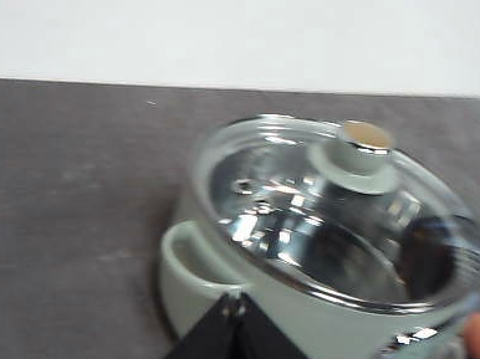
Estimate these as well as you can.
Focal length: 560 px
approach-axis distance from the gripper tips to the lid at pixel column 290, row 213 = 0.384 m.
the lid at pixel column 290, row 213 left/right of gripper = Right.
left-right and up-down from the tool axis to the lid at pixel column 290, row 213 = Right: 0.053 m / down: 0.130 m.
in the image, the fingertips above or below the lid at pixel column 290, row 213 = Below.
